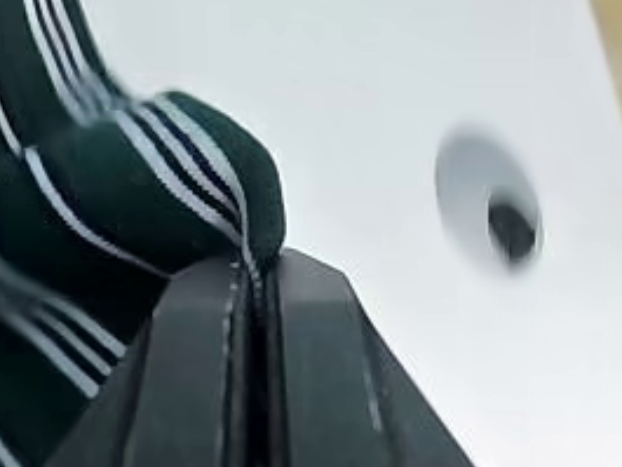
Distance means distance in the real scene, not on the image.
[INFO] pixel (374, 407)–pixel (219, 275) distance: 26 mm
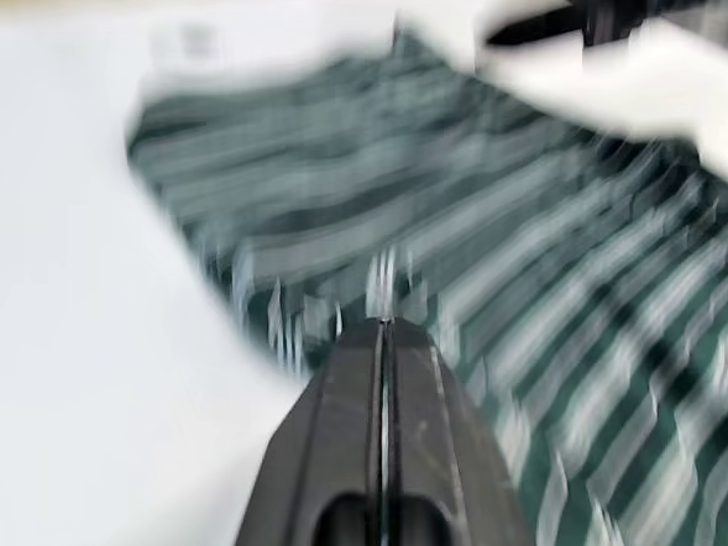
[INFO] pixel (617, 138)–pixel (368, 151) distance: 226 mm
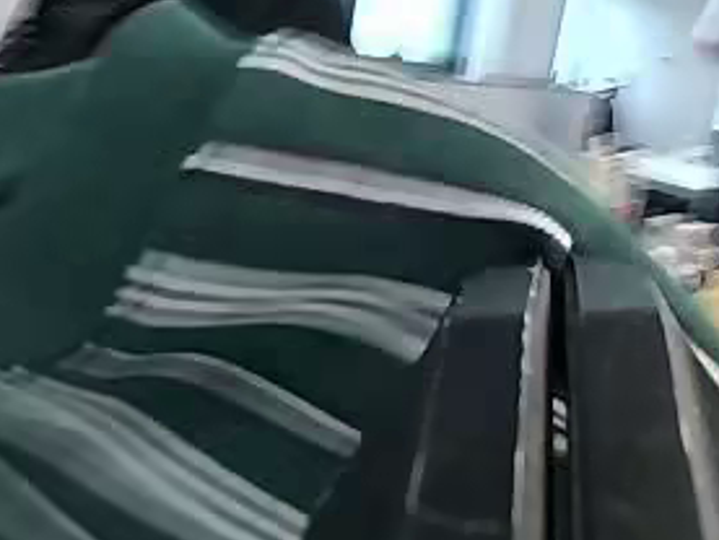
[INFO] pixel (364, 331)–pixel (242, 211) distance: 26 mm
